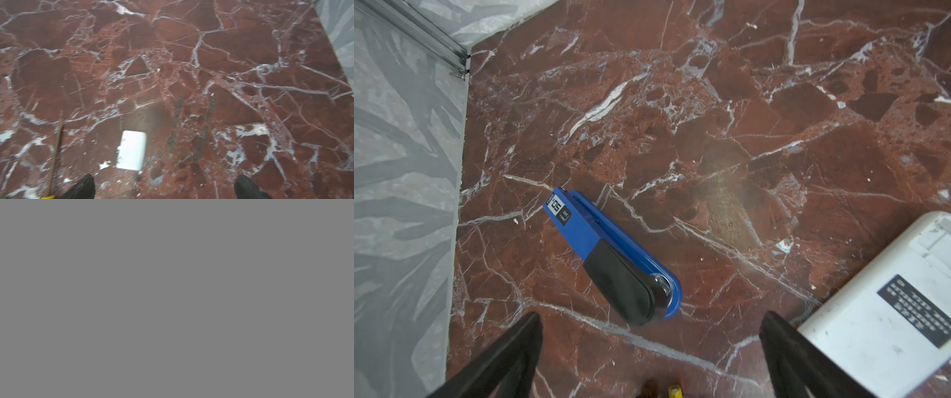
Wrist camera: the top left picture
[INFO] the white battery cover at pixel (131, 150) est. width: 42 mm
